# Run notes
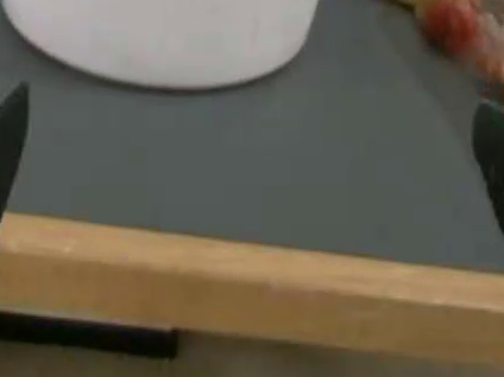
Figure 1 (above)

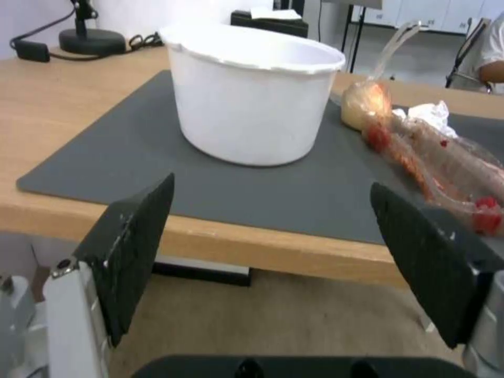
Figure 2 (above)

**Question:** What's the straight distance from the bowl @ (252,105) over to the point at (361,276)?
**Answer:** Estimated: 16.1 centimeters.

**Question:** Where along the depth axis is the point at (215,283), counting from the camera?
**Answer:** The camera is 119.0 centimeters from the point at (215,283).

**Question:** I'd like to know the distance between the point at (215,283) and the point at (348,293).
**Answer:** Looks like 63.6 centimeters.

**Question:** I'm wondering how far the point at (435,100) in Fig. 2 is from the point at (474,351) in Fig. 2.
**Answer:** Estimated: 75.2 centimeters.

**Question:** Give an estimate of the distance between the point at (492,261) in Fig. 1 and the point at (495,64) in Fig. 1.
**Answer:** Roughly 13.4 centimeters in a straight line.

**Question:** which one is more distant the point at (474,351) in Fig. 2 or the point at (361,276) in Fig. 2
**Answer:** The point at (361,276) in Fig. 2 is deeper.

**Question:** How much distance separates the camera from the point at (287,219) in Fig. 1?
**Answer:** Its depth is about 24.7 centimeters.

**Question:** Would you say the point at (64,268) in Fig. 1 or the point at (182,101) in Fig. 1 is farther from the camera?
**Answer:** I think the point at (182,101) in Fig. 1.

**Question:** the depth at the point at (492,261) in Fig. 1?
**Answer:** I'd say 24.6 centimeters.

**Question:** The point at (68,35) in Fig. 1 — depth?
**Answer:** 27.5 centimeters or so.

